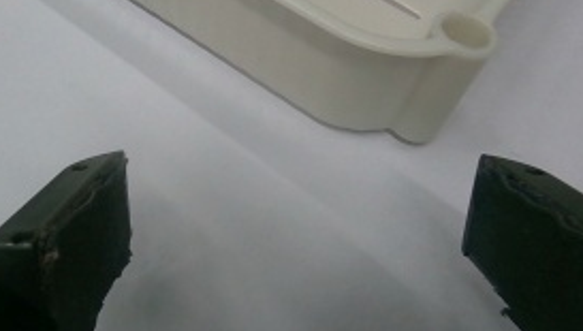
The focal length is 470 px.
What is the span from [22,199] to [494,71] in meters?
0.163

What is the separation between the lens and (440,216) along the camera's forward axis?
0.137m

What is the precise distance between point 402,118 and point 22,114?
11.2cm

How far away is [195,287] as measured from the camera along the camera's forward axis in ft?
0.368

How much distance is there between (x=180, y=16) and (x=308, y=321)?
0.334 feet

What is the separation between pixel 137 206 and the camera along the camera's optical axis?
0.121 meters

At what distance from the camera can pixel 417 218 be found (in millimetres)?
135

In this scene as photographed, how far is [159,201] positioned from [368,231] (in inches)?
2.26

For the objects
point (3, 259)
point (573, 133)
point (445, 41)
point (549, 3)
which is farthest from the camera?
point (549, 3)

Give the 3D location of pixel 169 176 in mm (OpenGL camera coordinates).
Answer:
(-34, -3, -128)

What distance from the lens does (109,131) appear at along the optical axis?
13.2 centimetres

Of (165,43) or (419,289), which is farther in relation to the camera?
(165,43)

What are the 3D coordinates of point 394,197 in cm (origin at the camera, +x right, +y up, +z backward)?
(2.9, -0.9, -13.7)

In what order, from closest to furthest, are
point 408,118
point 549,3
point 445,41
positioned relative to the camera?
1. point 445,41
2. point 408,118
3. point 549,3

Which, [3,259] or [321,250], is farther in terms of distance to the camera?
[321,250]

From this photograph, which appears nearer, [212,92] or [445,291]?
[445,291]

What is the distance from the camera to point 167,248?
11.6 cm

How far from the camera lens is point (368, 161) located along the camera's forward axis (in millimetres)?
143

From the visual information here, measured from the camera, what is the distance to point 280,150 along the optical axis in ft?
0.457

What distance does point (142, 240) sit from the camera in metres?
0.116

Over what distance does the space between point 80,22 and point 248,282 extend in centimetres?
10.8

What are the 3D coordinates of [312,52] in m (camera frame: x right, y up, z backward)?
(0.005, 0.030, -0.123)

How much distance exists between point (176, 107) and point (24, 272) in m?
0.088
